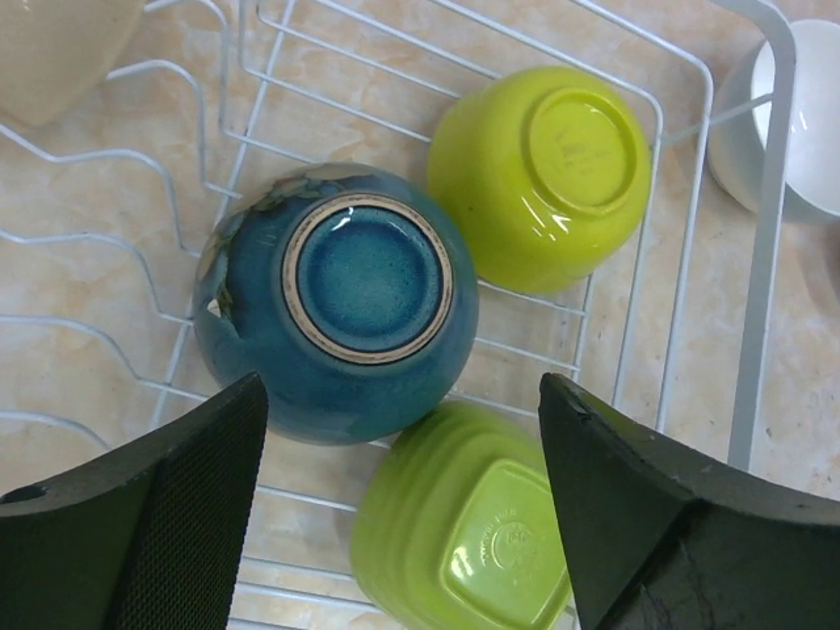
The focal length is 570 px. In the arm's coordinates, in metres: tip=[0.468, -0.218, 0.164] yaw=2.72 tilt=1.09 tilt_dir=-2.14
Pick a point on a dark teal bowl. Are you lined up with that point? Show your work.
Dark teal bowl: pixel (337, 292)
Spot straight below the gripper: (363, 398)
Offset right in the picture ≈ -0.011 m
Offset up in the picture ≈ 0.035 m
Picture right, in the arm's axes = (cos(yaw), sin(yaw)) = (cos(2.72), sin(2.72)) = (-0.912, 0.409)
Picture up, in the arm's axes = (-sin(yaw), cos(yaw)) = (-0.409, -0.912)
Move = offset right × picture right + offset up × picture up = -0.011 × (-0.912, 0.409) + 0.035 × (-0.409, -0.912) = (-0.004, -0.036) m
Goal = tip + move = (0.468, -0.218) + (-0.004, -0.036) = (0.464, -0.254) m
Distance to move = √((-0.004)² + (-0.036)²) = 0.036 m
Lined up (within 0.02 m)? 0.036 ≥ 0.02, so no
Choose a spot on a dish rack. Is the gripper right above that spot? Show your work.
Dish rack: pixel (264, 25)
Spot straight below the gripper: (363, 398)
Offset right in the picture ≈ -0.040 m
Offset up in the picture ≈ 0.198 m
Picture right, in the arm's axes = (cos(yaw), sin(yaw)) = (cos(2.72), sin(2.72)) = (-0.912, 0.409)
Picture up, in the arm's axes = (-sin(yaw), cos(yaw)) = (-0.409, -0.912)
Move = offset right × picture right + offset up × picture up = -0.040 × (-0.912, 0.409) + 0.198 × (-0.409, -0.912) = (-0.045, -0.197) m
Goal = tip + move = (0.468, -0.218) + (-0.045, -0.197) = (0.423, -0.415) m
Distance to move = √((-0.045)² + (-0.197)²) = 0.202 m
Lined up (within 0.02 m)? 0.202 ≥ 0.02, so no
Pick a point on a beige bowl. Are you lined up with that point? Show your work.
Beige bowl: pixel (20, 53)
Spot straight below the gripper: (363, 398)
Offset right in the picture ≈ -0.113 m
Offset up in the picture ≈ 0.102 m
Picture right, in the arm's axes = (cos(yaw), sin(yaw)) = (cos(2.72), sin(2.72)) = (-0.912, 0.409)
Picture up, in the arm's axes = (-sin(yaw), cos(yaw)) = (-0.409, -0.912)
Move = offset right × picture right + offset up × picture up = -0.113 × (-0.912, 0.409) + 0.102 × (-0.409, -0.912) = (0.061, -0.139) m
Goal = tip + move = (0.468, -0.218) + (0.061, -0.139) = (0.529, -0.357) m
Distance to move = √(0.061² + (-0.139)²) = 0.152 m
Lined up (within 0.02 m)? 0.152 ≥ 0.02, so no
